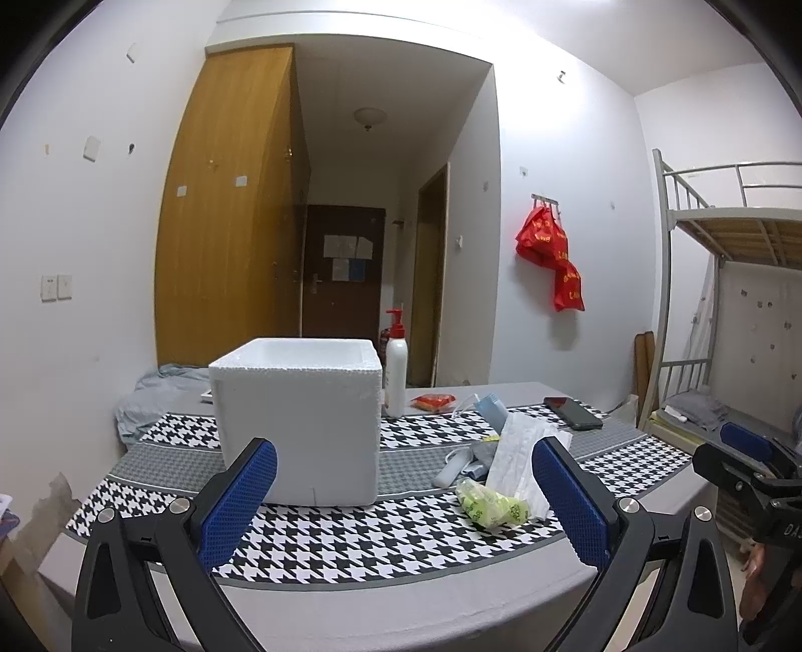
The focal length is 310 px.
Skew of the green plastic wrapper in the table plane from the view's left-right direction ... 46 degrees
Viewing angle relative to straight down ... 83 degrees
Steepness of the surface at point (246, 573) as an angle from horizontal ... 0 degrees
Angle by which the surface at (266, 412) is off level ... 89 degrees
